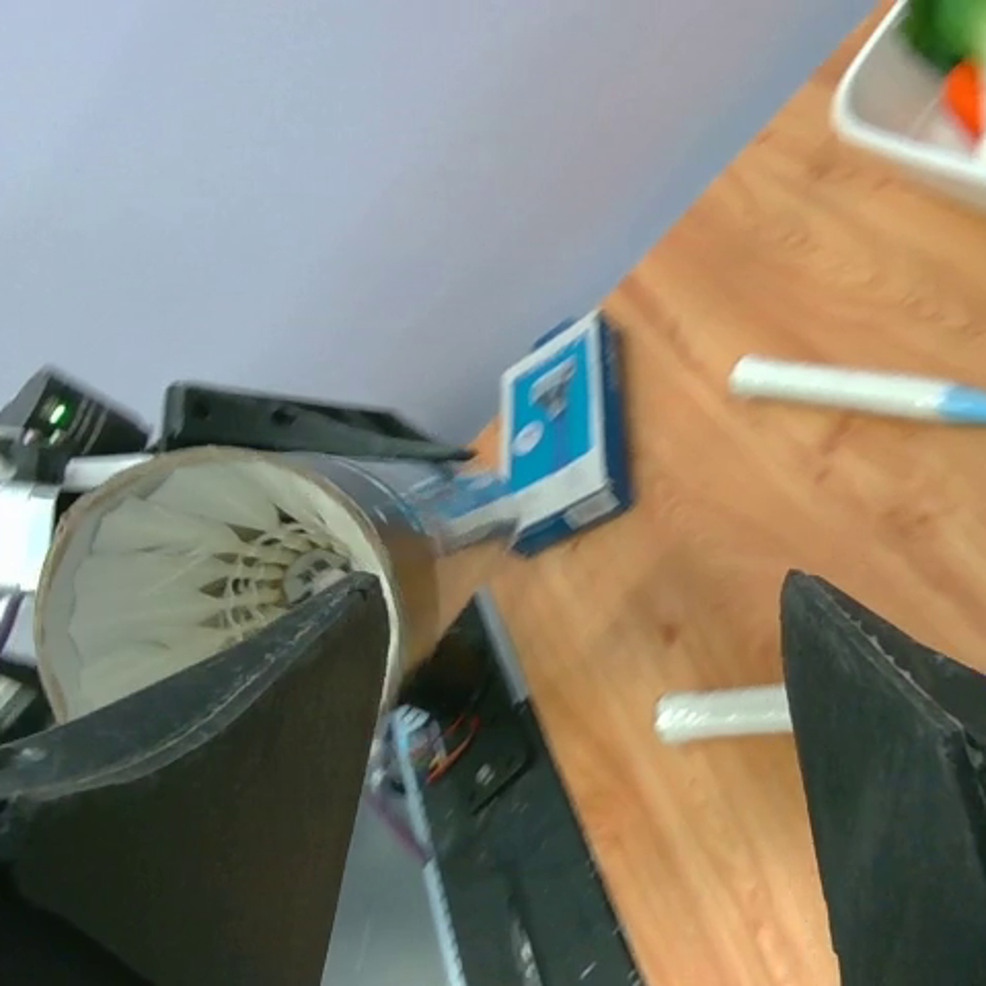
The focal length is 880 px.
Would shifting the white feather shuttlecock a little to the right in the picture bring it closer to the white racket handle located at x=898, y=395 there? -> yes
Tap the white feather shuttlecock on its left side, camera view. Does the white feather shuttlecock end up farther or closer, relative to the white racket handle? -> closer
